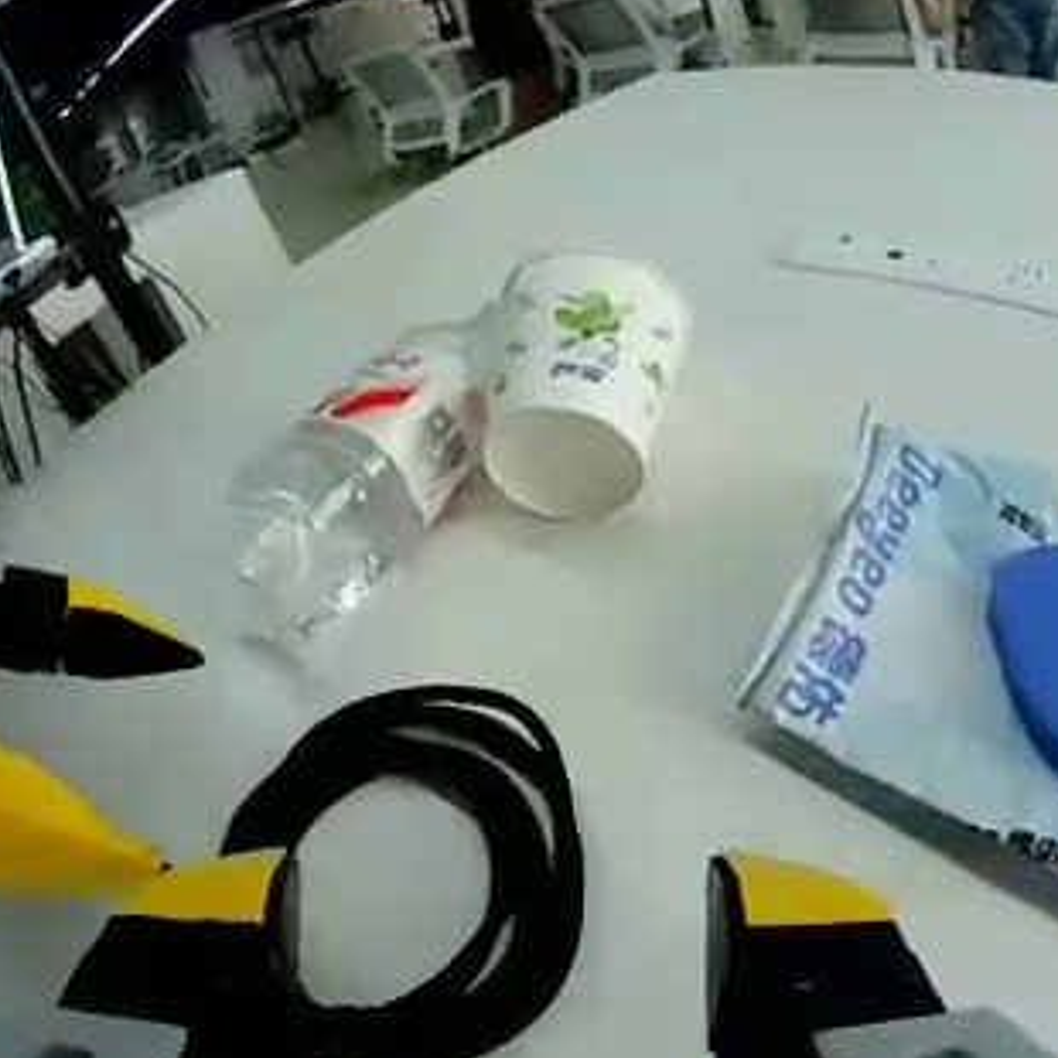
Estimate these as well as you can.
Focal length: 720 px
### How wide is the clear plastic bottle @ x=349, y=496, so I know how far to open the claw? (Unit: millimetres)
59 millimeters

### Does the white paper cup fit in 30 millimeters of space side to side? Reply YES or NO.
NO

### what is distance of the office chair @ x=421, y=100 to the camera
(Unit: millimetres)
2673 millimeters

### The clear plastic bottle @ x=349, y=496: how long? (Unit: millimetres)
106 millimeters

